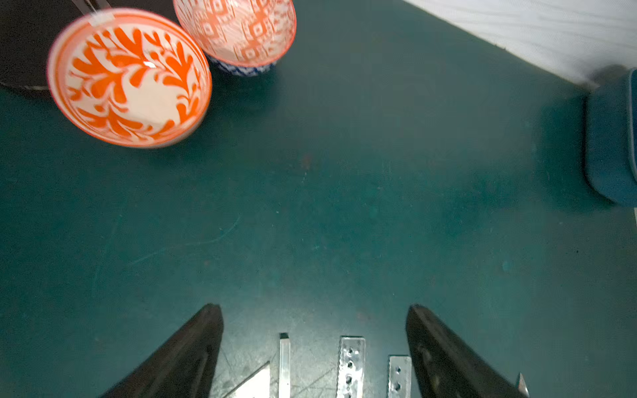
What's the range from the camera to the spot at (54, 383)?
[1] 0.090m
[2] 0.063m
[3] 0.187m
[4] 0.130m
[3]
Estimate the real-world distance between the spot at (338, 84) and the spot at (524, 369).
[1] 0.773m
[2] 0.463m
[2]
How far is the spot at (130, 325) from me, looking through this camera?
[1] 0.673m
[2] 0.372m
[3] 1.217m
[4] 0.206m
[4]
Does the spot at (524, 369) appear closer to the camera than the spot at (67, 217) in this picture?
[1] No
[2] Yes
[1]
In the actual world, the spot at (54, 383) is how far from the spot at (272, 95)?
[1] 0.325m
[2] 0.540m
[1]
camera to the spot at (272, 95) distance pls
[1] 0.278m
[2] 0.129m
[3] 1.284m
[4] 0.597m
[1]
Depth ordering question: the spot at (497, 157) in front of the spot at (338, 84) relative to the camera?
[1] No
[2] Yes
[1]
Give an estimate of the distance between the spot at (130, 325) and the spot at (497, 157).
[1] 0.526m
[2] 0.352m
[1]
